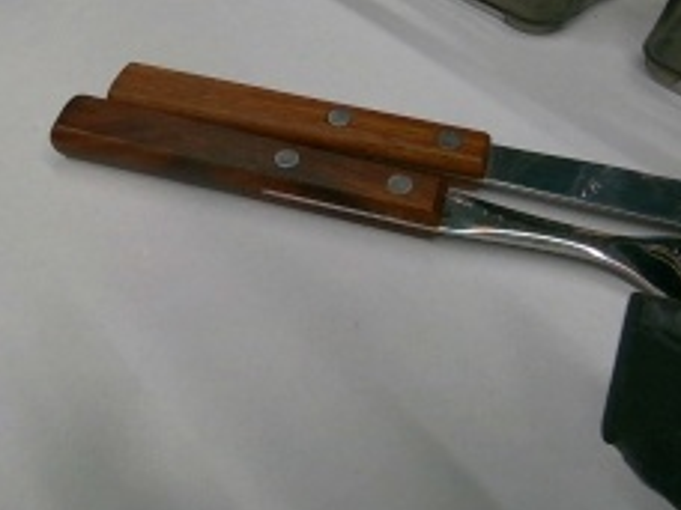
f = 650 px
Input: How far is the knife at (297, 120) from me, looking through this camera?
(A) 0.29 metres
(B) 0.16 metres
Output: B
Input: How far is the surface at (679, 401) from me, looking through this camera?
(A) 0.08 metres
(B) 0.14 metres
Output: A
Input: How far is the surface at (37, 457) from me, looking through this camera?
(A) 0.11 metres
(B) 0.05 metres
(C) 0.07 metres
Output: A
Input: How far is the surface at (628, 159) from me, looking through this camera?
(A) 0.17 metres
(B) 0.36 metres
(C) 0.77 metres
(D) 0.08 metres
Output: A
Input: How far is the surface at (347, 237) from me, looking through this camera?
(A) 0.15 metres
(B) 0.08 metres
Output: A
